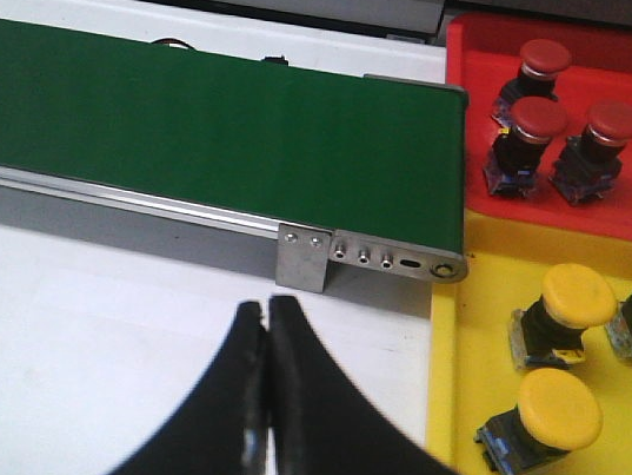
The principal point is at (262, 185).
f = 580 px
Work out the vector from the gripper's fingertips to the red button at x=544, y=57, giving x, y, z in inches along the camera axes x right, y down, z forward.
Answer: [8.4, -5.1, 13.0]
